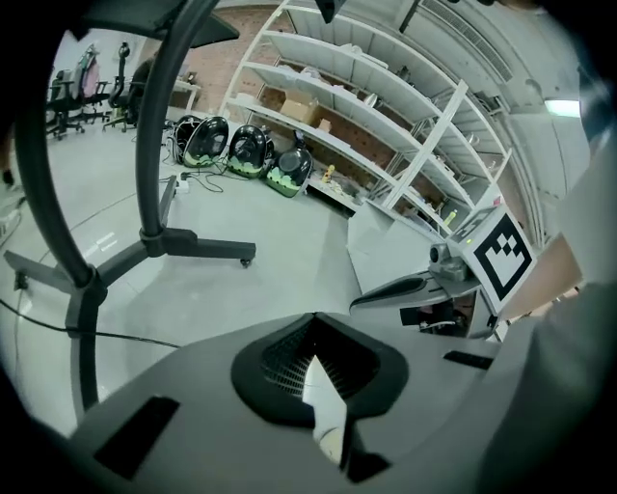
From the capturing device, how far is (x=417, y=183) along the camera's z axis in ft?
5.740

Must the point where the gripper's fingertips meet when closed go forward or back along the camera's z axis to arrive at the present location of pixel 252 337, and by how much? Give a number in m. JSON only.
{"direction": "back", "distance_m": 0.038}

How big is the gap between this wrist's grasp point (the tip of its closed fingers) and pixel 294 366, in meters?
0.043

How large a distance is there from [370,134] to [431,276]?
2.126 metres

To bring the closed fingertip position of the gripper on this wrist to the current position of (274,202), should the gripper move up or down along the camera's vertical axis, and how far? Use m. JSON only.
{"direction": "up", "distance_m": 0.373}

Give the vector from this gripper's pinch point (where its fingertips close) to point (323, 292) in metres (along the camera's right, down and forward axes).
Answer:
(0.045, 0.139, 0.477)

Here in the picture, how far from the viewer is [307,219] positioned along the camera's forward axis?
1063 millimetres

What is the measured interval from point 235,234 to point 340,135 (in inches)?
73.21

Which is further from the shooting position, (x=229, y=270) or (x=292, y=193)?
(x=292, y=193)

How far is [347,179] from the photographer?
1.814 metres

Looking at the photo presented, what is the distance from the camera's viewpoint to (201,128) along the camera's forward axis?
66.2 centimetres

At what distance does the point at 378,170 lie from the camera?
1.209 metres

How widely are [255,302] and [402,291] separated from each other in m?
0.398

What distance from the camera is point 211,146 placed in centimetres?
78.8

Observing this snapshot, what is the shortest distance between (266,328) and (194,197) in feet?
2.781

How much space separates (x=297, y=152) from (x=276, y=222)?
2.184 ft

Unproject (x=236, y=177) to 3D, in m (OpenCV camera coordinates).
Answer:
(-0.597, -0.560, 1.046)

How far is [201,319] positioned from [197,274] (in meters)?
0.146

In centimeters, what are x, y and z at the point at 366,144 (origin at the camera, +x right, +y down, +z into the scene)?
(73.2, -133.3, 161.8)

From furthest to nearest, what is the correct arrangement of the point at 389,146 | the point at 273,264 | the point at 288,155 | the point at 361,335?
the point at 389,146 → the point at 288,155 → the point at 273,264 → the point at 361,335

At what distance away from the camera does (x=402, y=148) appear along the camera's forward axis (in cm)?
133.5

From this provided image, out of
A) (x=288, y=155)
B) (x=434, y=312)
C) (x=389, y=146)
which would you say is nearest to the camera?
(x=434, y=312)

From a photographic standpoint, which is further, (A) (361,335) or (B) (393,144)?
(B) (393,144)

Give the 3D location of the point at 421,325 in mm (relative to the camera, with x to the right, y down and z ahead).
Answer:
(107, 77, 111)

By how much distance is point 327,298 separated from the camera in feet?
1.876

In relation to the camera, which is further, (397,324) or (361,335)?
(397,324)

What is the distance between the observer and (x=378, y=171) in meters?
1.214
